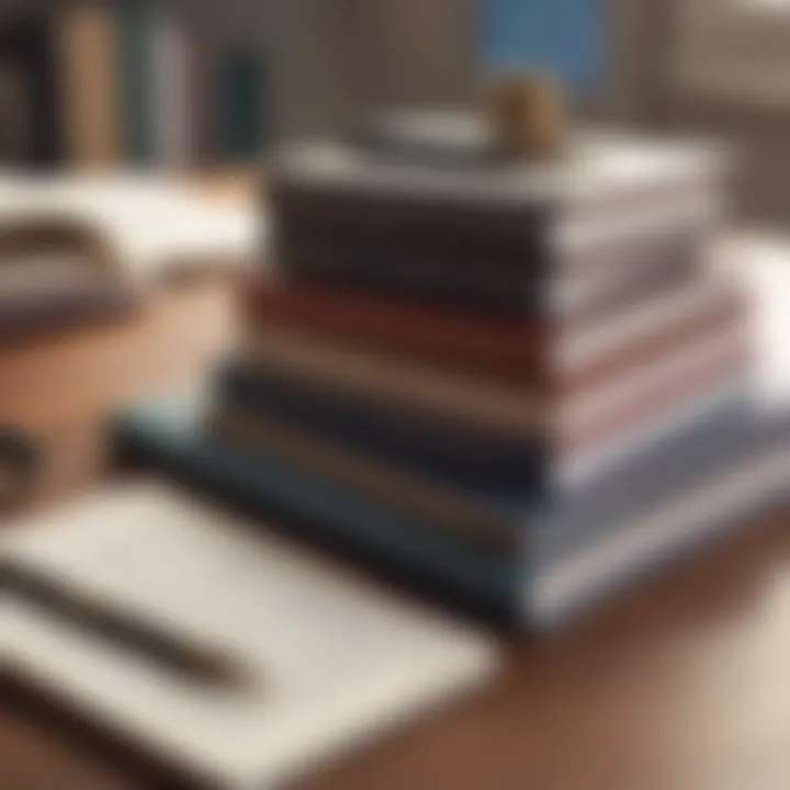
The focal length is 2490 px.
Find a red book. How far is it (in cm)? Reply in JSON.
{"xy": [503, 336], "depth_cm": 113.6}
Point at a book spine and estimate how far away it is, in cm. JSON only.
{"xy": [385, 429], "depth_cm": 117.5}
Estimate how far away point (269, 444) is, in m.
1.220
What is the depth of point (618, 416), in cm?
115.7
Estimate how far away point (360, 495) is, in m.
1.176
